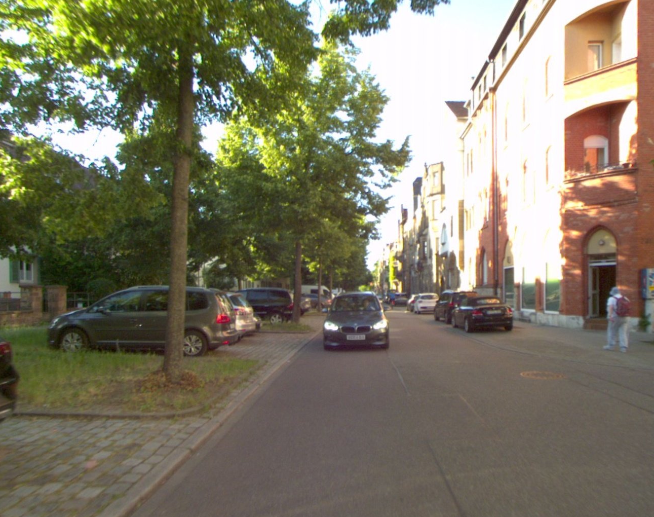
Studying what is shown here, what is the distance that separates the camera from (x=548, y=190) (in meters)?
18.9

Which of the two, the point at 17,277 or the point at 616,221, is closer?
the point at 616,221

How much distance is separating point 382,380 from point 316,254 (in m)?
21.8

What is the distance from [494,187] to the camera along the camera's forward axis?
1027 inches

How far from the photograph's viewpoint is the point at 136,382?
320 inches

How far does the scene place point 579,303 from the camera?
16.5 meters

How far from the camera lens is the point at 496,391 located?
24.2 ft

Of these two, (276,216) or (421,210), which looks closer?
(276,216)

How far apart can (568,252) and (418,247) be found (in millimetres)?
46828

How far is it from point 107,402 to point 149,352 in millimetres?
4248

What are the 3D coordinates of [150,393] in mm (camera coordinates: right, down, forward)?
(-2416, 1878, 6449)

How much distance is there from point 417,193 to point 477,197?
114 feet

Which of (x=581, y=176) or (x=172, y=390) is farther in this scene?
(x=581, y=176)

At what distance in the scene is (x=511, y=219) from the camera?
23.6m

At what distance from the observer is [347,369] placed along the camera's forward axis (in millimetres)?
9796

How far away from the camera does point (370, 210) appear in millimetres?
18674

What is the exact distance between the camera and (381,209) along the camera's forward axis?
690 inches

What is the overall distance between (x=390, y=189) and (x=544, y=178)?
6555 mm

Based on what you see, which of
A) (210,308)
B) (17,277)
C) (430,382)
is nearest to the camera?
(430,382)

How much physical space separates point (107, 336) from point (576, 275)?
51.2 ft

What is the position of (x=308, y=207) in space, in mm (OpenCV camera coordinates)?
(-564, -1744, 16230)

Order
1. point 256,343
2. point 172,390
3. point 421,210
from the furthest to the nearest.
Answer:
1. point 421,210
2. point 256,343
3. point 172,390

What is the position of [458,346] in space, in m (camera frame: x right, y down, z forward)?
(4.10, 2.72, 13.81)
